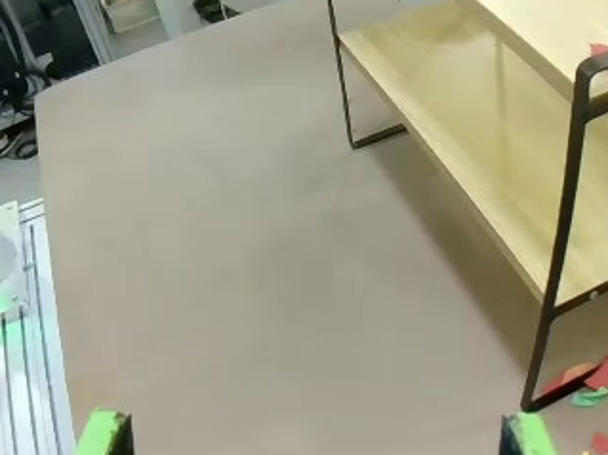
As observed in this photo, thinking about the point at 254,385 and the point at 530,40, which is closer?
the point at 530,40

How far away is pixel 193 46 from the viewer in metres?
1.060

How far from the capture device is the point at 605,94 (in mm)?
325

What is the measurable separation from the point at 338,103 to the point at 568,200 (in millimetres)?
555

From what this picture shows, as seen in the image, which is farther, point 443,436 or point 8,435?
point 8,435

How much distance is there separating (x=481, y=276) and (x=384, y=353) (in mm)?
130

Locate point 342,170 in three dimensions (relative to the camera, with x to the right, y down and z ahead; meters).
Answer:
(0.045, -0.068, 0.813)

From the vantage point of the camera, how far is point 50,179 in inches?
35.40

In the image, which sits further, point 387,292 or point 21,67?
point 21,67

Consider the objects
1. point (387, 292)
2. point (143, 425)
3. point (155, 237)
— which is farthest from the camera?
point (155, 237)

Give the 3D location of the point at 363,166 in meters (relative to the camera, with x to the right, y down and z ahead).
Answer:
(0.070, -0.072, 0.810)

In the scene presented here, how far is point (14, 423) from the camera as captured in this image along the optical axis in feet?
2.664

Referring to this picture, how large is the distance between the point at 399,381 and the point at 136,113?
56.8cm

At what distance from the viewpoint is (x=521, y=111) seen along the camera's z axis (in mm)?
590

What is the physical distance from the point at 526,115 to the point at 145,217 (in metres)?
0.462

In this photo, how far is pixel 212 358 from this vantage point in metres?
0.668

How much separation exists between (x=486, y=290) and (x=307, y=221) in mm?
215

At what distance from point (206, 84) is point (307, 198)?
0.296 metres

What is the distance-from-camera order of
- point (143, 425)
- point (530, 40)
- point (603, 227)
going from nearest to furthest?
point (530, 40), point (603, 227), point (143, 425)

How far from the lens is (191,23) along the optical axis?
113.42 inches

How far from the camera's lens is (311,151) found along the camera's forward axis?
84.3 centimetres

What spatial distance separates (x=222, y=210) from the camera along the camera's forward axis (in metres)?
0.801

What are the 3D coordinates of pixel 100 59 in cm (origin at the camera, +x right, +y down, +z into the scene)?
(-74.7, -61.8, 240.4)
